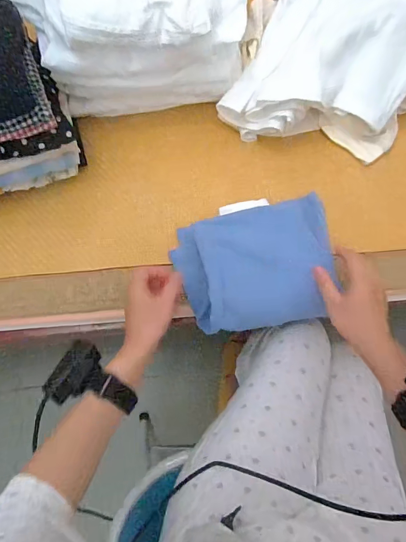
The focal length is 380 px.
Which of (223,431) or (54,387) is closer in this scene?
(54,387)

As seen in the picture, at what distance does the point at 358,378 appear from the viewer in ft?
1.836

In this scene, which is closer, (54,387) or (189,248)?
(54,387)

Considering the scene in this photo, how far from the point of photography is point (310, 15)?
0.591m

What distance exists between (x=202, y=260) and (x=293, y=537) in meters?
0.339

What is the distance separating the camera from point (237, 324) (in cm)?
50.8

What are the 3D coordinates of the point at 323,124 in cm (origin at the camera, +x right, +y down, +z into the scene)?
(19.5, -23.7, 62.1)

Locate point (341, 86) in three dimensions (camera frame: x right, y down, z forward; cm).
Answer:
(20.4, -27.0, 56.5)

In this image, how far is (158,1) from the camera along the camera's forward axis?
0.450 metres

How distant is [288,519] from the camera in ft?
1.403

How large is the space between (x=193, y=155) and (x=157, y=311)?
0.276m

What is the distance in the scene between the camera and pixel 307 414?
50.6cm

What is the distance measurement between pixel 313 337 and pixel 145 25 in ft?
1.537

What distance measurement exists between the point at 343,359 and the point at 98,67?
549 mm

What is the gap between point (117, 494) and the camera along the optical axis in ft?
1.714

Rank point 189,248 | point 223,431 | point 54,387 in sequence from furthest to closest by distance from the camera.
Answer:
point 189,248 → point 223,431 → point 54,387

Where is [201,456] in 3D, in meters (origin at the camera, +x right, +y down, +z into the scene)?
(-0.002, 0.242, 0.492)

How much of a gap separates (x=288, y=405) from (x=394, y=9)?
0.582 metres

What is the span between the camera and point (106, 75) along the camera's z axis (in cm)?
53.2

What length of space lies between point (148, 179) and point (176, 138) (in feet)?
0.261

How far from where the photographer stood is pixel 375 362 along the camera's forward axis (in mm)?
416

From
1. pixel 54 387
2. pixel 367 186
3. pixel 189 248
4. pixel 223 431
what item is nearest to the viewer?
pixel 54 387

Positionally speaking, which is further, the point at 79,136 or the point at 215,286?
the point at 79,136
